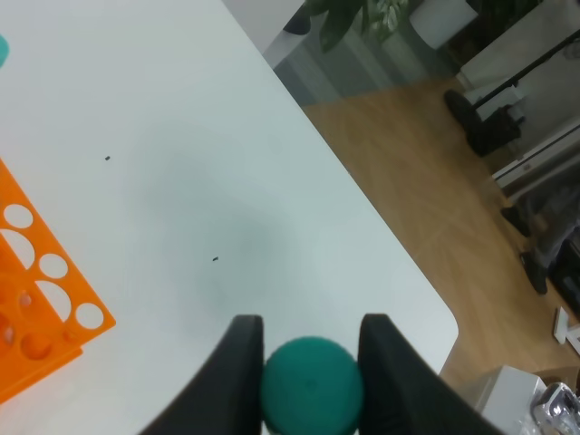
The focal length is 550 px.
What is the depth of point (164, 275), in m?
0.44
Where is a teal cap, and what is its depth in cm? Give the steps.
Position in the image: (311, 389)
Endpoints: (261, 386), (362, 386)
Size in pixels = 362 - 261 = 101 px
Actual size ≈ 2.0 cm
Distance from the camera = focal length · actual size / size in pixels = 550 · 2.0 / 101 = 10.9 cm
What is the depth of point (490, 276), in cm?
290.2
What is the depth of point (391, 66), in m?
3.72
